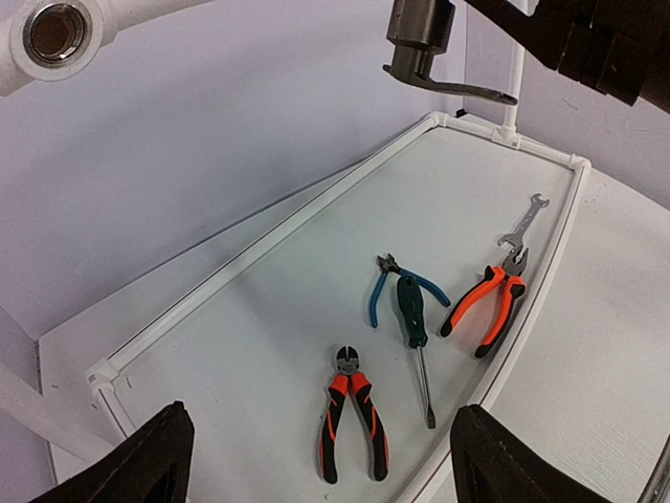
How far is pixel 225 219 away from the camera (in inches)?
25.00

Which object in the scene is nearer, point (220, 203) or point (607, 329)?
point (607, 329)

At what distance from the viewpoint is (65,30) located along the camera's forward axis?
9.0 centimetres

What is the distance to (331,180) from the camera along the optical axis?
2.297ft

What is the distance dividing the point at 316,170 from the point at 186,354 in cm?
44.0

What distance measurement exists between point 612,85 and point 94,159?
559 mm

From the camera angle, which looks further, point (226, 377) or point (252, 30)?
point (252, 30)

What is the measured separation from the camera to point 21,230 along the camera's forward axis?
15.74 inches

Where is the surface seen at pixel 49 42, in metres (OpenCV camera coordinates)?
(-0.099, -0.073, 0.087)

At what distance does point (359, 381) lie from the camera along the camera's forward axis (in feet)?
1.19

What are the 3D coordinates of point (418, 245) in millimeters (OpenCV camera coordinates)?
(142, -1, 529)

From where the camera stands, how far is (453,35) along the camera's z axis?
0.75 m

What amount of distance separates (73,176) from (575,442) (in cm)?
71.9

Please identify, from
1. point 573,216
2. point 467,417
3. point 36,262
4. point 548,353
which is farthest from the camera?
point 573,216

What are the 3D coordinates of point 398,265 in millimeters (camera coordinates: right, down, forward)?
(106, 28, 505)

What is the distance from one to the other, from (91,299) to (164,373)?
0.24 metres

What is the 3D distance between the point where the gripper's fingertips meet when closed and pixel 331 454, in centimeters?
26.5

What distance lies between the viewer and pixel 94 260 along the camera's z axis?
50.5cm

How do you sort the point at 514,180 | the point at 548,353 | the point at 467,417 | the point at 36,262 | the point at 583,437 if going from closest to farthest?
the point at 467,417 → the point at 583,437 → the point at 548,353 → the point at 36,262 → the point at 514,180

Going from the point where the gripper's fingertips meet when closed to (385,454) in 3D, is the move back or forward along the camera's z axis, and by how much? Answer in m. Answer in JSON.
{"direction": "forward", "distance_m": 0.212}

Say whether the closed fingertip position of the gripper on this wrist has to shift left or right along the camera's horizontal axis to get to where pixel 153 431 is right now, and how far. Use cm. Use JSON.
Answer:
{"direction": "left", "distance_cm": 4.2}

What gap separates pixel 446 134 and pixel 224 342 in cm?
66.8

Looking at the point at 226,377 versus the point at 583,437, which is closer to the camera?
the point at 583,437

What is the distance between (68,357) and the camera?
1.429 ft

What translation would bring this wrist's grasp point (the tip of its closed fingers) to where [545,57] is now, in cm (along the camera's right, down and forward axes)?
(7.7, -11.8, 0.2)

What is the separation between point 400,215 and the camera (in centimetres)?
58.6

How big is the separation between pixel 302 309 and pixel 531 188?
0.49 metres
